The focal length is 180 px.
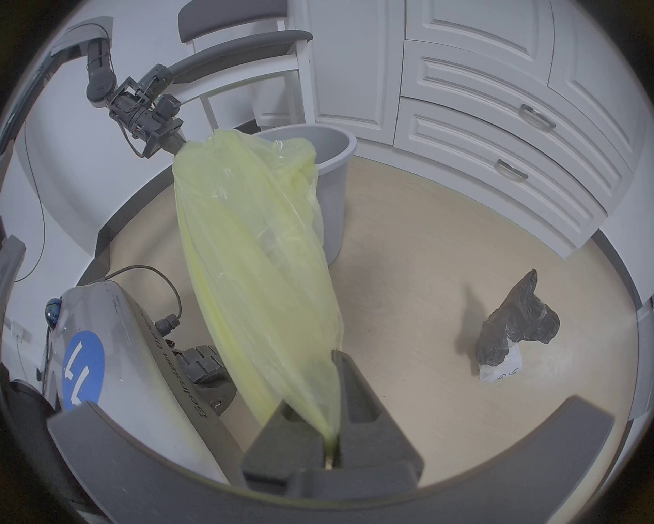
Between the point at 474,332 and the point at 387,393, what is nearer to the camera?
the point at 387,393

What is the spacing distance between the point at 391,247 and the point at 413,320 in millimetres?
175

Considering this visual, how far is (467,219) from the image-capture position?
1.462 feet

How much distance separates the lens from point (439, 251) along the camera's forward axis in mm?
390

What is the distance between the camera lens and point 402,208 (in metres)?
0.480

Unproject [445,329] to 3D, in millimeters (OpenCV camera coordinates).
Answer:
(227, 129, 290)

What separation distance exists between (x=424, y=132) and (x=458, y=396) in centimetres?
69.3

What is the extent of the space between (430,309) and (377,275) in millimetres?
129

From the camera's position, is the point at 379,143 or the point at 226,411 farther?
the point at 379,143

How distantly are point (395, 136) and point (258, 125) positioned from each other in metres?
0.797

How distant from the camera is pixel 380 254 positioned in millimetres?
395

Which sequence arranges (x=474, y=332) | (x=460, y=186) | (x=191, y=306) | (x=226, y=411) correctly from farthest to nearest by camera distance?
1. (x=460, y=186)
2. (x=191, y=306)
3. (x=474, y=332)
4. (x=226, y=411)

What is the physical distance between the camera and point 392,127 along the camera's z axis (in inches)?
19.36

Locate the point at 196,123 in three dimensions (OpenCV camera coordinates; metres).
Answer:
(-0.750, -0.792, 0.694)

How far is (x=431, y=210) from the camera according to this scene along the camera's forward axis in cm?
47.0

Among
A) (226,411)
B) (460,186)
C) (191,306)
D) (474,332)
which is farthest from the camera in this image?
(460,186)

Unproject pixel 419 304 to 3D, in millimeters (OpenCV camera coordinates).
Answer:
(184, 83, 324)

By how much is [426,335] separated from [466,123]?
578 mm

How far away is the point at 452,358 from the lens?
259 mm

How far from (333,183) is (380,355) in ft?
0.920

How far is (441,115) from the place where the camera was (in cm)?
37.0

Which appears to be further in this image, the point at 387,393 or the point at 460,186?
the point at 460,186

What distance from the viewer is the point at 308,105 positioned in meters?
0.344
